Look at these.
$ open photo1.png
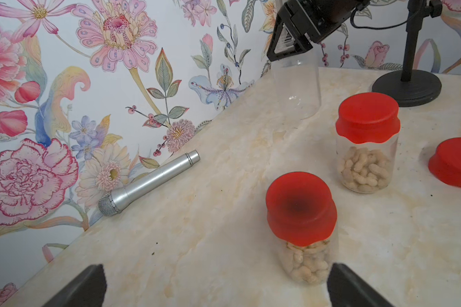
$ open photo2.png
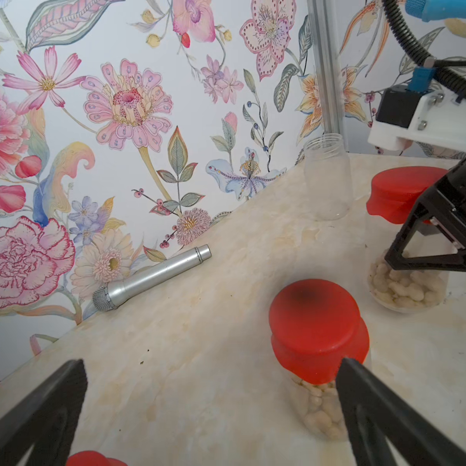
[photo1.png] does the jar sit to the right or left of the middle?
right
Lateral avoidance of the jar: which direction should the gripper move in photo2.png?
left
